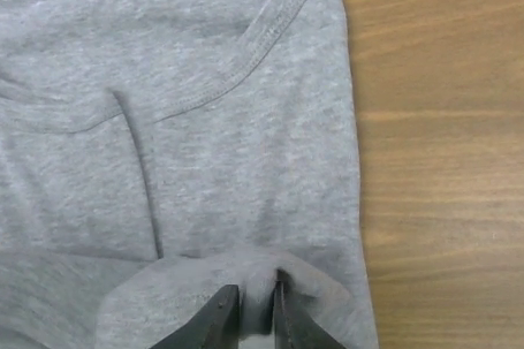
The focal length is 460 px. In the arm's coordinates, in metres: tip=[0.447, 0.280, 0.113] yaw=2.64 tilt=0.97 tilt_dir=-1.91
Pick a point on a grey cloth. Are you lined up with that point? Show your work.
Grey cloth: at (162, 99)
Spot straight below the gripper: (265, 293)
Offset right in the picture: about -0.068 m
Offset up in the picture: about 0.097 m
Picture right, in the arm's axes = (cos(yaw), sin(yaw)) = (cos(2.64), sin(2.64)) = (-0.877, 0.481)
Picture up, in the arm's axes = (-sin(yaw), cos(yaw)) = (-0.481, -0.877)
Move = offset right * picture right + offset up * picture up = -0.068 * (-0.877, 0.481) + 0.097 * (-0.481, -0.877) = (0.013, -0.118) m
Goal = tip + move = (0.447, 0.280) + (0.013, -0.118) = (0.460, 0.162) m
Distance to move = sqrt(0.013^2 + (-0.118)^2) = 0.119 m
Lined up (within 0.02 m)? 0.119 >= 0.02, so no
